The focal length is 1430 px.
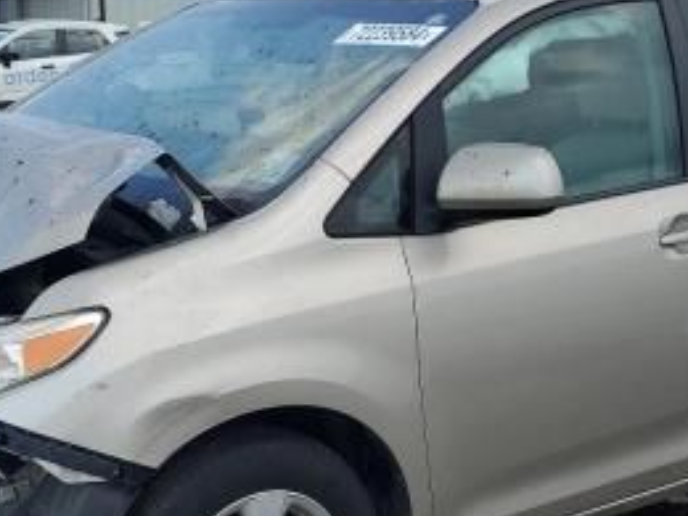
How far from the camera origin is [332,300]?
10.8 feet

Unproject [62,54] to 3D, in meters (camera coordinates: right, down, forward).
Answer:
(-4.51, -3.26, 23.27)

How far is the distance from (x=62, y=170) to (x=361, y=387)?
85 centimetres

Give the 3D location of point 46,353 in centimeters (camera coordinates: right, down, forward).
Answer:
(-62, 20, 300)

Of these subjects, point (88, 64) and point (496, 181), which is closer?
point (496, 181)

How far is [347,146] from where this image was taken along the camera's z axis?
135 inches

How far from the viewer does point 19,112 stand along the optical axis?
14.5 feet

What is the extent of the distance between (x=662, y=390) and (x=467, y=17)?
46.5 inches

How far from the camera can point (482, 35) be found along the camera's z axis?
12.1 feet

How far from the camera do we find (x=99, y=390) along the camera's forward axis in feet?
9.70

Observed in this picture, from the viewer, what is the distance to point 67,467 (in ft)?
9.63

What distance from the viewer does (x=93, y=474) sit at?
295 cm

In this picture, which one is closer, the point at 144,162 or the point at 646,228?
the point at 144,162

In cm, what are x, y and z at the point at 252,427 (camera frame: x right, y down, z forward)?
(-20, 38, 319)

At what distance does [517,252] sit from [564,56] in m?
0.62

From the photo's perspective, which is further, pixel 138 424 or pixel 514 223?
pixel 514 223

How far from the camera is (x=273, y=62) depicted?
3965 mm

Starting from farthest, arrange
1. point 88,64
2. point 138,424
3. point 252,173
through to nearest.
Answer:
point 88,64 → point 252,173 → point 138,424

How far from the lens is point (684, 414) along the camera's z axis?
4.08 meters

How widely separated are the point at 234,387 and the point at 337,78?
1.01 m

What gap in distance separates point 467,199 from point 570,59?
0.72 meters

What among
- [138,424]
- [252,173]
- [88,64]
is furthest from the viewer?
[88,64]

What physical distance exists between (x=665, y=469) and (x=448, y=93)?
132 centimetres
